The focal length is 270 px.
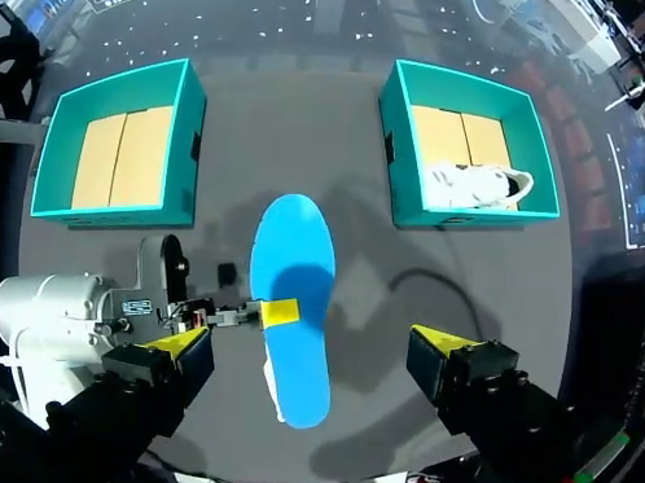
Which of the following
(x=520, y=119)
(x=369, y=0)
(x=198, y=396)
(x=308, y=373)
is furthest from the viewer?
(x=520, y=119)

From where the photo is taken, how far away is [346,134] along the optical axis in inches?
21.40

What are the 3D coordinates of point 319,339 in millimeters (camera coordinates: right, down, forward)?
(-3, 100, 266)

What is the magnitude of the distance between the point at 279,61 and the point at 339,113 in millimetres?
202

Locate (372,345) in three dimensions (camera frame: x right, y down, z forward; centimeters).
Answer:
(9.9, 20.3, 50.7)

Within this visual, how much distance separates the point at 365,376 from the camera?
0.499m

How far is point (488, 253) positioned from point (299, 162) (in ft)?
1.531

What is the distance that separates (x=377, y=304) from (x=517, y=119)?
579 millimetres

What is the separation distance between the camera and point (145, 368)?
0.060 meters

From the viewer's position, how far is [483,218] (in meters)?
0.456

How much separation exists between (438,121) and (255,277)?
55.5 centimetres

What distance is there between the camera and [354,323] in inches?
19.99

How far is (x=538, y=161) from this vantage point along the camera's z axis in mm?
475

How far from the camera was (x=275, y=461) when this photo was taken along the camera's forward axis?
0.457 m

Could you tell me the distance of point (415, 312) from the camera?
521mm

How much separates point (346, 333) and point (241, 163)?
1.282 ft

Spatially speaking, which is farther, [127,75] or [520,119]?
[520,119]

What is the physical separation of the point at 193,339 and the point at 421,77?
1.905ft

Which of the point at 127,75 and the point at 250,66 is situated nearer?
the point at 127,75

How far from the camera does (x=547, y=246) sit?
573 mm

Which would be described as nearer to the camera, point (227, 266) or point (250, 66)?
point (227, 266)

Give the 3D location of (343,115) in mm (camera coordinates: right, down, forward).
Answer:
(48, -270, 548)

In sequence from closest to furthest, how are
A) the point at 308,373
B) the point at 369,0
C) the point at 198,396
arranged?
the point at 308,373
the point at 369,0
the point at 198,396
